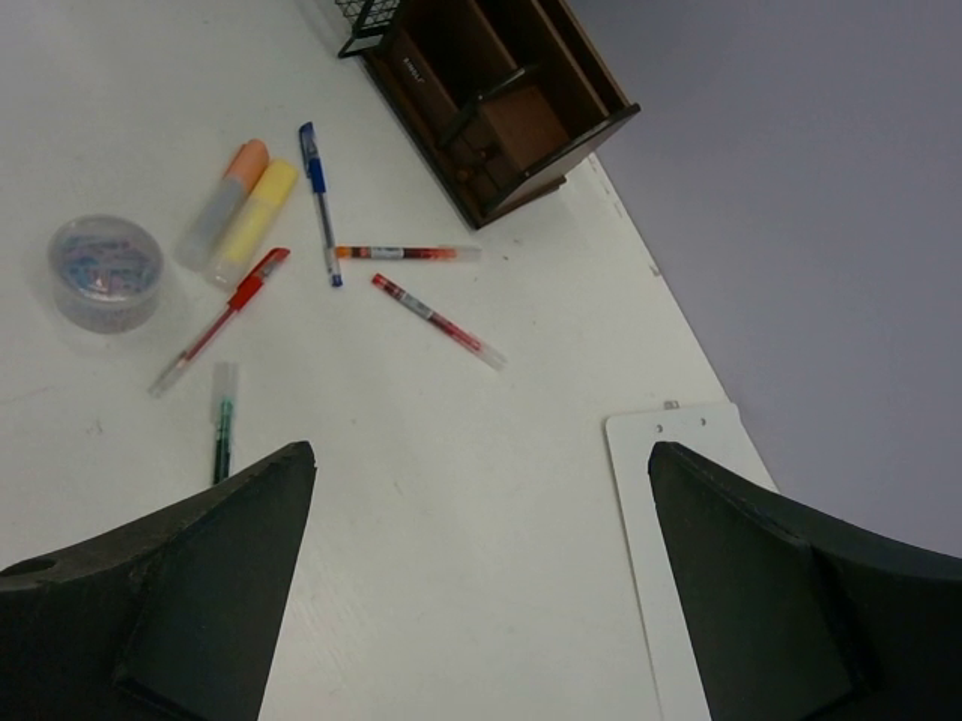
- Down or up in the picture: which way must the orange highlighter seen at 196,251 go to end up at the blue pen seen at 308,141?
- up
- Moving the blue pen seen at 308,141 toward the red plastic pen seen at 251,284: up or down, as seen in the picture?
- down
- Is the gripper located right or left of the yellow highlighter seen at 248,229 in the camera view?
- right
